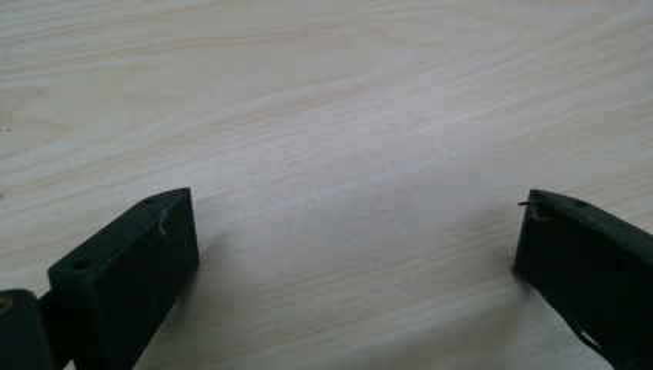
Q: Tell me how far into the scene the spot at 74,225 sits, measured from the camera. Use a full sentence.
A: Along the camera's viewing axis, the spot at 74,225 is 13.1cm out.
Q: Depth estimate for the spot at 304,193, please. Use a full sentence.
A: Seen from the camera, the spot at 304,193 lies at a depth of 13.7cm.
Q: Can you tell me whether the spot at 216,110 or the spot at 404,284 is closer to the camera? Use a full sentence.
A: Between the spot at 404,284 and the spot at 216,110, the nearer to the camera turns out to be the spot at 404,284.
Q: At what distance from the camera does the spot at 237,353 appear? Use a full sentence.
A: Along the camera's viewing axis, the spot at 237,353 is 11.7cm out.
